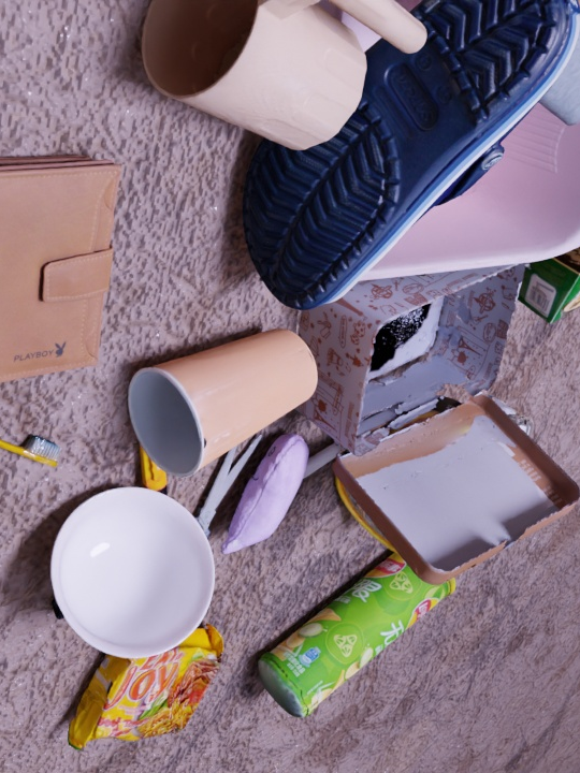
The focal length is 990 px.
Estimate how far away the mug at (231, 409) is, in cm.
69.1
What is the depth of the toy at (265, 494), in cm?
81.0
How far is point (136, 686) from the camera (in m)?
0.810
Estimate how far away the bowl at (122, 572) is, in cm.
70.8
